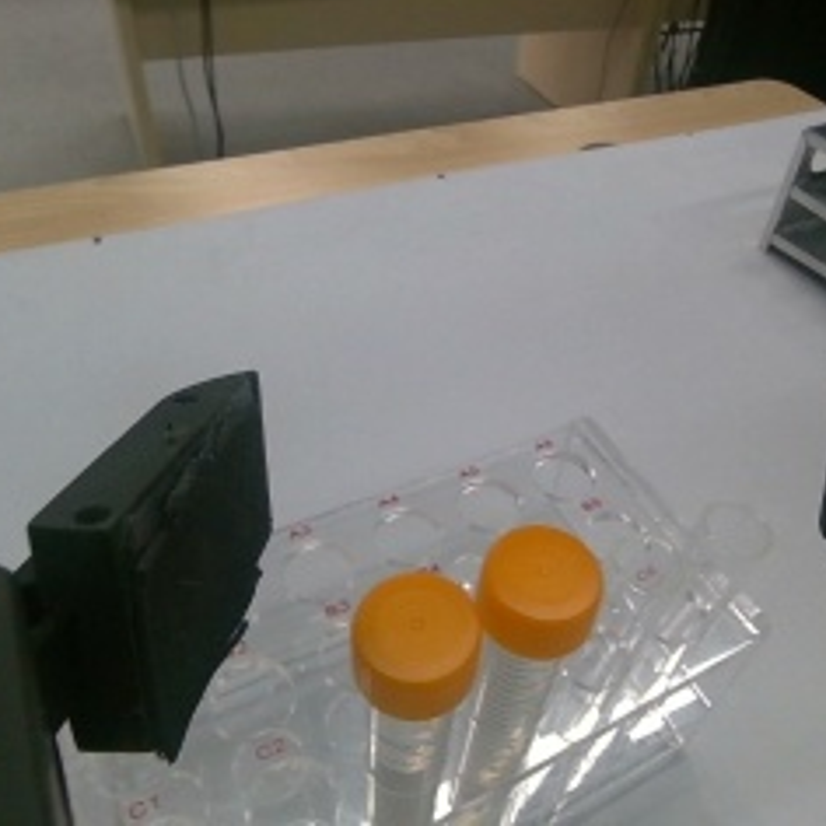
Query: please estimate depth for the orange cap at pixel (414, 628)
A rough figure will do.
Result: 12 centimeters
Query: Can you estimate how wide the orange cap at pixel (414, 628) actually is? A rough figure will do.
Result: 2 centimeters
